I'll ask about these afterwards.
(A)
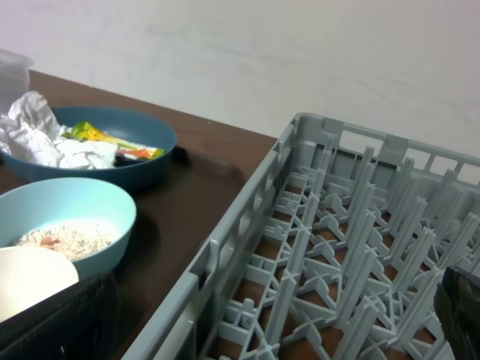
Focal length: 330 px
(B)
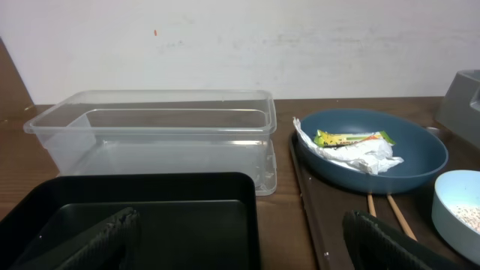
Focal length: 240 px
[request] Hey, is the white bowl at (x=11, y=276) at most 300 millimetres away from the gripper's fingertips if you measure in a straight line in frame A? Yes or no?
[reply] Yes
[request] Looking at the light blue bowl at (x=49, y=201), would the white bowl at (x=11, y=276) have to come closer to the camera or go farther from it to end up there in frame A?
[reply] farther
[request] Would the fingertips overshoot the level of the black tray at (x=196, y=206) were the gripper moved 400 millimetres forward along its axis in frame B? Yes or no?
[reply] Yes
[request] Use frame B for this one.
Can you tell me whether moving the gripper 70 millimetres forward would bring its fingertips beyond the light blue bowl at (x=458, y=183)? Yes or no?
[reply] No
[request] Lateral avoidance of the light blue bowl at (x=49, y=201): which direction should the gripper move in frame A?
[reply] right
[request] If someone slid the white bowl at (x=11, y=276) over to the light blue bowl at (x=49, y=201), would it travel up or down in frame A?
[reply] up
